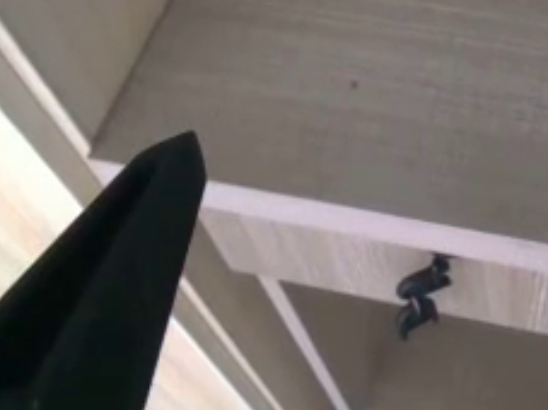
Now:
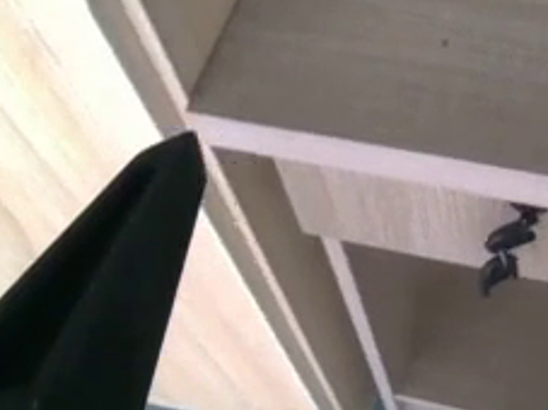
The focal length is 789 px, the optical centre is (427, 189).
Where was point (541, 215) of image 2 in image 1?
[452, 263]
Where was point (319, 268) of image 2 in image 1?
[260, 303]
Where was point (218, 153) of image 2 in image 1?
hidden
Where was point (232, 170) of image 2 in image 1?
hidden
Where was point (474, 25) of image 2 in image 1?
[386, 65]
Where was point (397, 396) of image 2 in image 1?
out of view
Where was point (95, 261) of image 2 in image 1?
on the gripper
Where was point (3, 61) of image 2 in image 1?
out of view
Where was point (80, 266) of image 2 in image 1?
on the gripper
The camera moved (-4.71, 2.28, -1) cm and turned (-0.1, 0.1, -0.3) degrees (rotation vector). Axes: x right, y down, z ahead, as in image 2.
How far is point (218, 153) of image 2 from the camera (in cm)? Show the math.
Same point in image 1: hidden, so can't triangulate
Depth ≈ 44.4 cm
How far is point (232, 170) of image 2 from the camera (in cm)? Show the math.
Same point in image 1: hidden, so can't triangulate
Depth ≈ 46.5 cm
